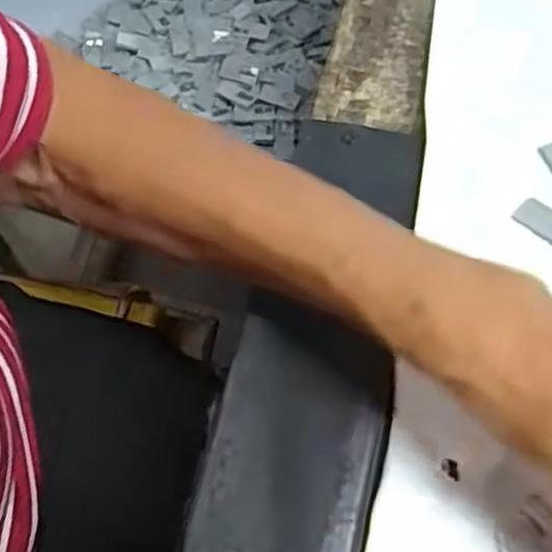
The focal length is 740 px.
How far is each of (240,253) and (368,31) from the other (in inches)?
6.87

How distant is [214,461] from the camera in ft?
0.860

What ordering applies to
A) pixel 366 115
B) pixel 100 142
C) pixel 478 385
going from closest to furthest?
pixel 478 385, pixel 100 142, pixel 366 115

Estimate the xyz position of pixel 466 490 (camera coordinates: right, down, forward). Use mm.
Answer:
(66, 74, 268)

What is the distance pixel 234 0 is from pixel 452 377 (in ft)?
1.489

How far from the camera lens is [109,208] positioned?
0.258 m

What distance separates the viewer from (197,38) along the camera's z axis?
0.552m

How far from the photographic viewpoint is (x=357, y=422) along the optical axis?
26.6cm

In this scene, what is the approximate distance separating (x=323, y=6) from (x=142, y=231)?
39.3 centimetres

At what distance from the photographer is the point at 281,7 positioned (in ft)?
1.913

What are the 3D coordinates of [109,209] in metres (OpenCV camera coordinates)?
(-0.059, -0.024, 0.259)

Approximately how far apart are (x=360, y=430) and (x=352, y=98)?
0.512ft

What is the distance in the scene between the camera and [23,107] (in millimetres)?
238

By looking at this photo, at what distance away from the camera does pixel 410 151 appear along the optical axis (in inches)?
12.82

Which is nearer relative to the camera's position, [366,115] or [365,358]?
[365,358]

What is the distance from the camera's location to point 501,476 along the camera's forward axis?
0.270m

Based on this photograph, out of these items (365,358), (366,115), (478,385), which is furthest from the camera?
(366,115)

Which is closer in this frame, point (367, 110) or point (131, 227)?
point (131, 227)

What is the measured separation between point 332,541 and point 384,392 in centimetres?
5.3

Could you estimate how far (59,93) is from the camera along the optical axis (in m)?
0.250

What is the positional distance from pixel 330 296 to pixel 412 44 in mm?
183

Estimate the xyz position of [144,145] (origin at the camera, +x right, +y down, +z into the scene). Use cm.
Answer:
(-4.3, -4.3, 23.9)
